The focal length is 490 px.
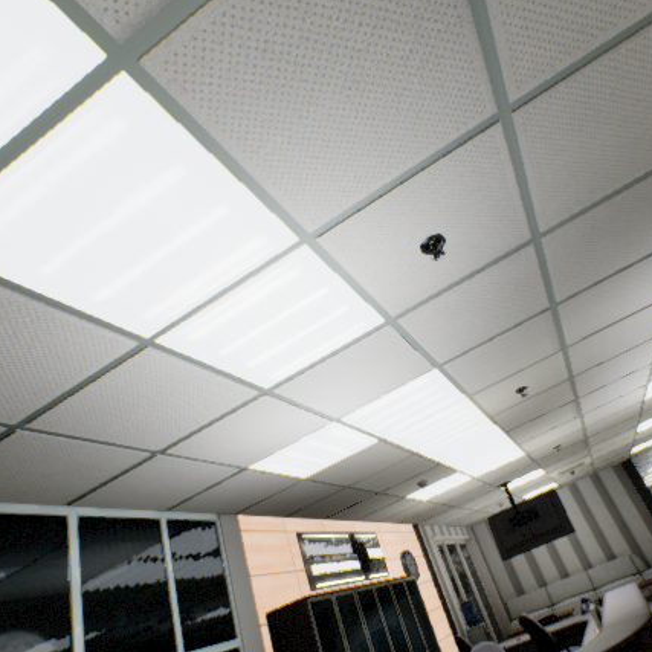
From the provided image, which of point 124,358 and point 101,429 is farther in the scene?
point 101,429

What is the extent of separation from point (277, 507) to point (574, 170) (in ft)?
16.1

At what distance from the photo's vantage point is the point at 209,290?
7.95 ft

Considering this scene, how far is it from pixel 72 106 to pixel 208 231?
2.10 feet

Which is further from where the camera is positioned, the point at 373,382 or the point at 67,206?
the point at 373,382

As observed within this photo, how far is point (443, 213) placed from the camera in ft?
7.93

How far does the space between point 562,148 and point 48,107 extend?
207 centimetres

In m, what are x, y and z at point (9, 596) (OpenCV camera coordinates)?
(-2.07, 1.81, 3.37)

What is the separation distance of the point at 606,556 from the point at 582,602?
32.0ft

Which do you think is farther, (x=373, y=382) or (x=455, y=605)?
(x=455, y=605)

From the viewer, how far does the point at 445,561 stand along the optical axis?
11.3m

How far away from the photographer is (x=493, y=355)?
4023 mm

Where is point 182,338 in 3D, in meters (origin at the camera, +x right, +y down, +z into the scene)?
(-0.74, 0.07, 2.66)

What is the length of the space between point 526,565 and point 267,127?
1481cm

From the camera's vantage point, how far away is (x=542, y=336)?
4.01 metres

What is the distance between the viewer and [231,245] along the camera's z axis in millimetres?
2221

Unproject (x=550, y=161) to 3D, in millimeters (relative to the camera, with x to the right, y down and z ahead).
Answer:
(1096, -794, 2322)

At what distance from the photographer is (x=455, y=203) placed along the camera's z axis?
239 centimetres

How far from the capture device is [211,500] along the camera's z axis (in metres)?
4.90

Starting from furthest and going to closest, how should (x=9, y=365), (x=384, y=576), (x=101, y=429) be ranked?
(x=384, y=576) > (x=101, y=429) > (x=9, y=365)

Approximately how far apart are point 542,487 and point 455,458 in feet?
23.1

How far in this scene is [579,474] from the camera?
474 inches

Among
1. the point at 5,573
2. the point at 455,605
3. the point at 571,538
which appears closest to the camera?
the point at 5,573
